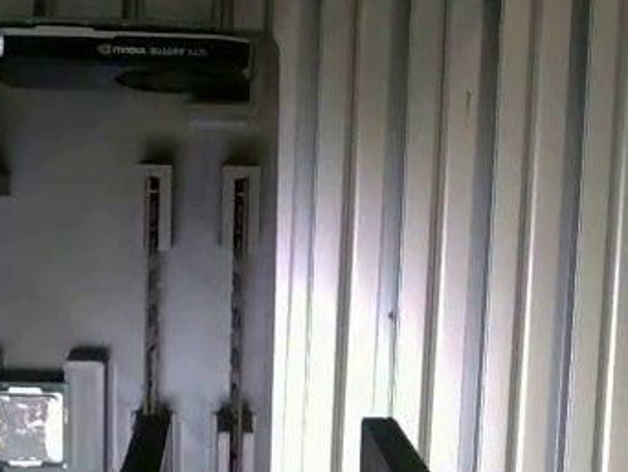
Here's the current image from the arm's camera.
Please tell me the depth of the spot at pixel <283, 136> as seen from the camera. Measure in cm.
31.9cm
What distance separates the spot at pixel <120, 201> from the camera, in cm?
30.6cm
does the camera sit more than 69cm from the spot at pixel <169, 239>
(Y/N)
N
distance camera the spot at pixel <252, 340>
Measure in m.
0.322m
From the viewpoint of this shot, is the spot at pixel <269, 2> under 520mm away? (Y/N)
Y
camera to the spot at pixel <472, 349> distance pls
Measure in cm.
34.2cm
